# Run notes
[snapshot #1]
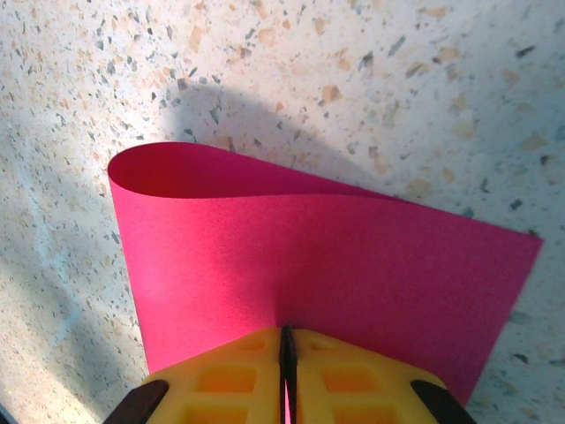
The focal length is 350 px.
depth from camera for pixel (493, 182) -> 5.6 cm
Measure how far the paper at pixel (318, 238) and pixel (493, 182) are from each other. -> 3.5 cm
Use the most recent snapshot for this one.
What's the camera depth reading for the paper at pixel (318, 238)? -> 7.5 cm
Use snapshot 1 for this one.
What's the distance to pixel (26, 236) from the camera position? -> 17.2 cm
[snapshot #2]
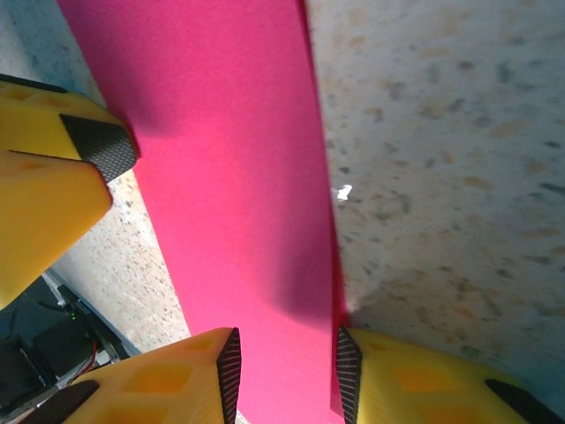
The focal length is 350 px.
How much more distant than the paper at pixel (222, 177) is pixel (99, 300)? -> 26.0 cm
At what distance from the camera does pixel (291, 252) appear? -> 9.4 cm
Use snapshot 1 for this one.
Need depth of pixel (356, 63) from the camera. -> 6.2 cm
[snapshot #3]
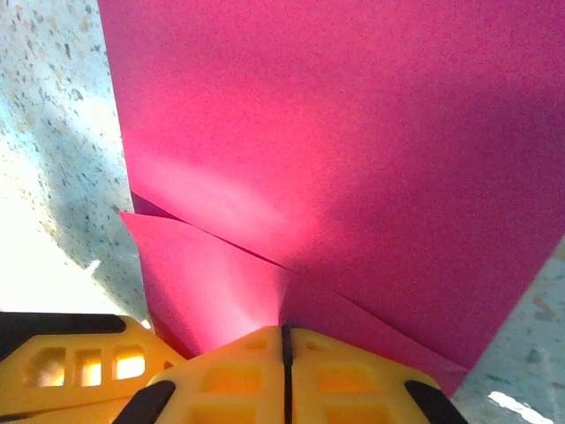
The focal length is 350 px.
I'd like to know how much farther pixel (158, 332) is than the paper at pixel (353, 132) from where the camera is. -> 7.4 cm
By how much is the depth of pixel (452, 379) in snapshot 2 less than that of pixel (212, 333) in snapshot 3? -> 4.8 cm
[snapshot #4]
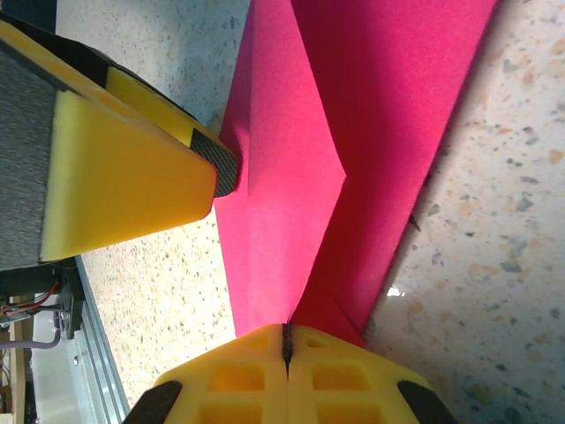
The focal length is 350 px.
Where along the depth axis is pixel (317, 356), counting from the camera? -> 7.2 cm
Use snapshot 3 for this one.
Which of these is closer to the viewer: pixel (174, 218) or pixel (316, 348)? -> Pixel (316, 348)
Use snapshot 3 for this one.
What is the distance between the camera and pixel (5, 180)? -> 16.0 cm
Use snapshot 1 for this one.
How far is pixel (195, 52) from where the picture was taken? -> 8.1 cm
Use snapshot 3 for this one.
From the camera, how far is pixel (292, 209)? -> 7.4 cm
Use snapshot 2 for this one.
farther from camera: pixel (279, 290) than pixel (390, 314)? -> Yes
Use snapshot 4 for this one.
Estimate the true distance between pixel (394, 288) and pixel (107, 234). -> 6.7 cm
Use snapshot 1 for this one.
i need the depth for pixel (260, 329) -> 9.4 cm
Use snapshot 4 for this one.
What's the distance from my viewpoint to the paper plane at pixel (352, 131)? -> 7.7 cm
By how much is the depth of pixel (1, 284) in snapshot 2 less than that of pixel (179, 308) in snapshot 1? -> 2.6 cm
